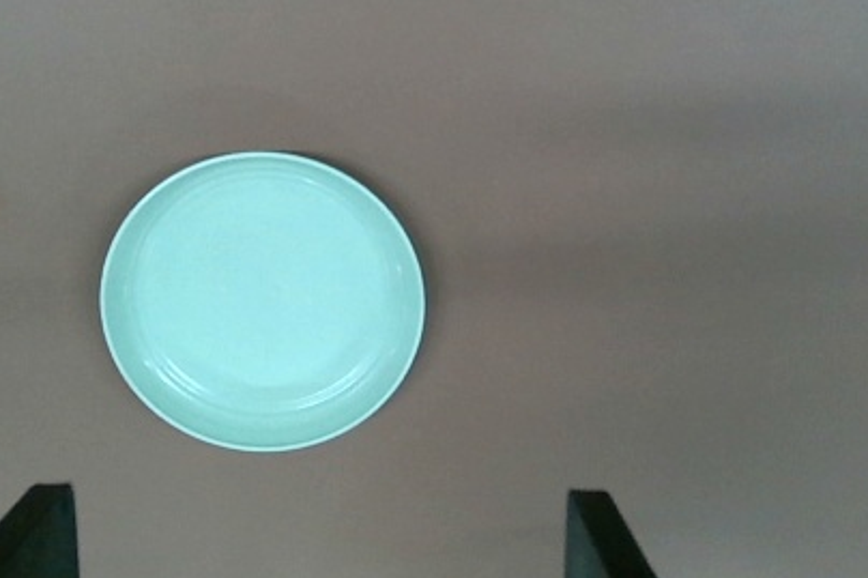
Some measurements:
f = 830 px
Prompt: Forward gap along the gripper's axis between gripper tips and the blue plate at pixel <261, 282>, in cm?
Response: 36.4

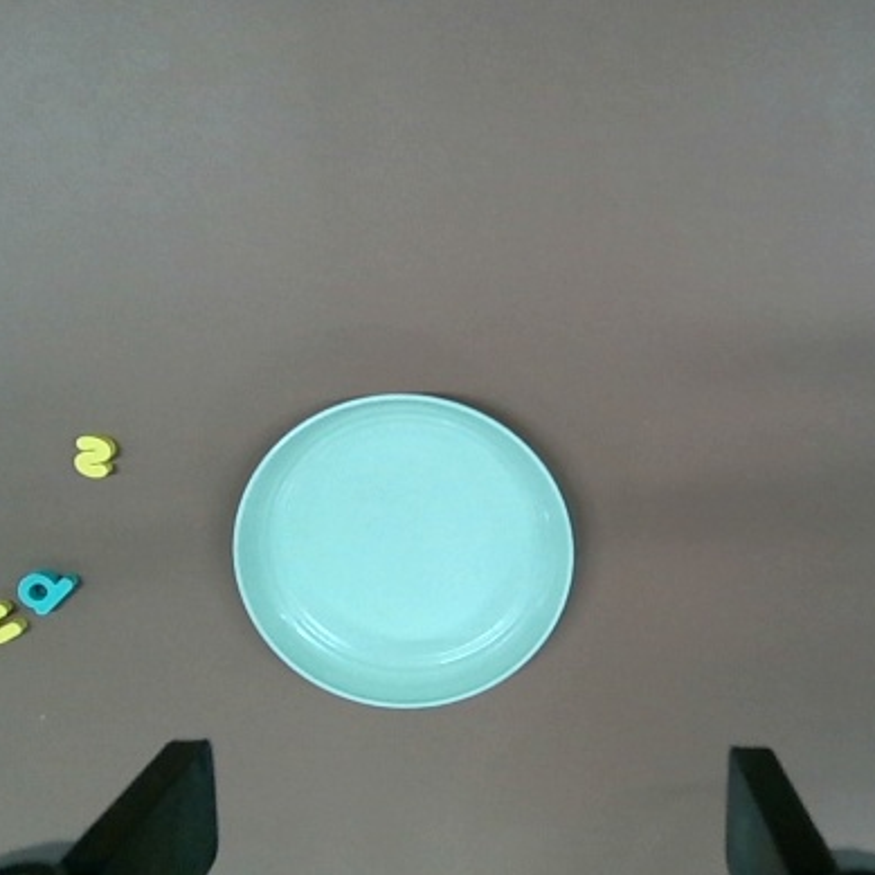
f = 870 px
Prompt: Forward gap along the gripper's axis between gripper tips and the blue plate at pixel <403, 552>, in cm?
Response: 36.6

